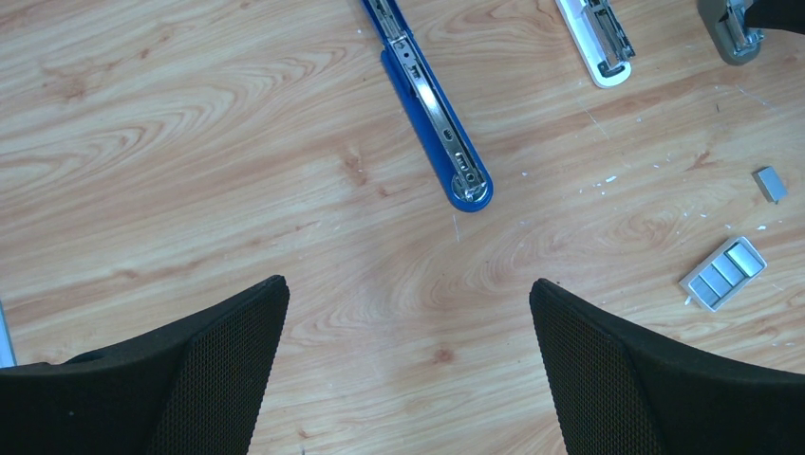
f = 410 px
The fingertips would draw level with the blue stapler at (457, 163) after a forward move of 16 cm.
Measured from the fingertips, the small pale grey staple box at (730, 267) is 30 cm away.
